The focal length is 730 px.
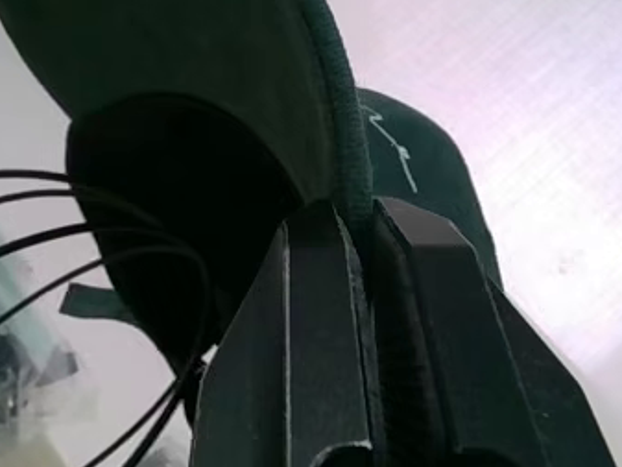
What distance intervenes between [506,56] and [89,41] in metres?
0.82

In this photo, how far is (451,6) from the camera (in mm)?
919

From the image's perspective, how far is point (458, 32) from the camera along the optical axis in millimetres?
911

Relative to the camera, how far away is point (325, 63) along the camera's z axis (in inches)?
3.59

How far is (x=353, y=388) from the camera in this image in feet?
0.21

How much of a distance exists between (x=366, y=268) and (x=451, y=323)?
2.0 centimetres

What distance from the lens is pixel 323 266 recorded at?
0.08 metres

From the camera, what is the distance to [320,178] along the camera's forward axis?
10.4 centimetres

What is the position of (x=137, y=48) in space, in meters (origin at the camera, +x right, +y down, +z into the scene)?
(-0.036, -0.039, 0.148)

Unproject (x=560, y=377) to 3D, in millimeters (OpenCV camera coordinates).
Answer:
(22, 13, 68)

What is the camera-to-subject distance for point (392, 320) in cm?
7.8

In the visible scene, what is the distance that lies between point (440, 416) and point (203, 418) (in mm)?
21

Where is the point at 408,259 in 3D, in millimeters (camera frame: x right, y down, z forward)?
(10, 3, 78)

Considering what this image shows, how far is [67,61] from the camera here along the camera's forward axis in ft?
0.54

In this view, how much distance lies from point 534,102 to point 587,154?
85 mm

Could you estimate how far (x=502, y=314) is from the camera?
0.07m
